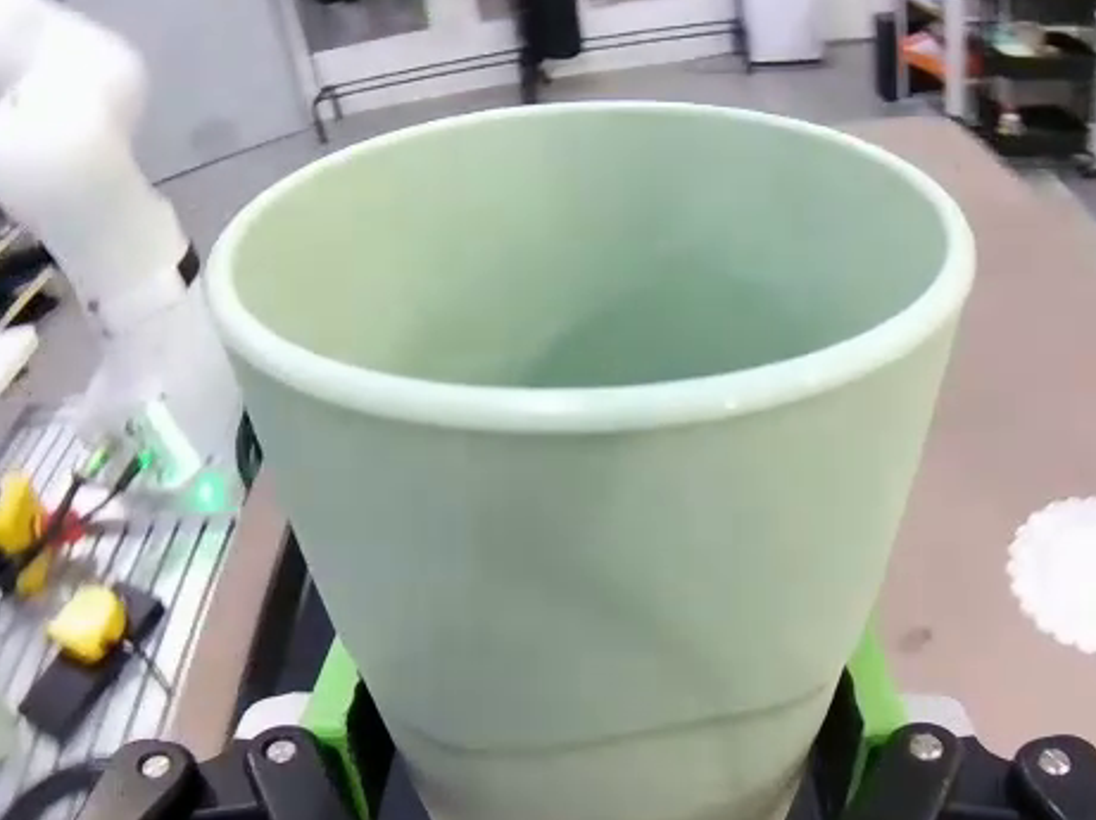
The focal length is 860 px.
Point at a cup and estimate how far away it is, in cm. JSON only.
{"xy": [595, 500], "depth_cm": 6.4}
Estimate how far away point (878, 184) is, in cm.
9.4
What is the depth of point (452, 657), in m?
0.079
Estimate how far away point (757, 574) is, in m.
0.073
